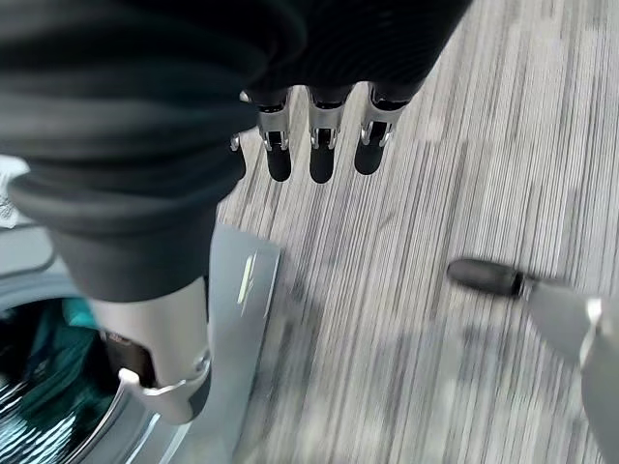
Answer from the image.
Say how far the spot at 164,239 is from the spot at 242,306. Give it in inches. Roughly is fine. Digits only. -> 21
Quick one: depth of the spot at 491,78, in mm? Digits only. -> 591
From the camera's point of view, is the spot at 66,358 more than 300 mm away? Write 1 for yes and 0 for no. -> 1
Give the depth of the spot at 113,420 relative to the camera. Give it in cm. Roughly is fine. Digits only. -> 45
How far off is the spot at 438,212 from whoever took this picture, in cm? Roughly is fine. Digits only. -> 59
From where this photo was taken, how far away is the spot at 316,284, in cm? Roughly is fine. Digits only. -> 66
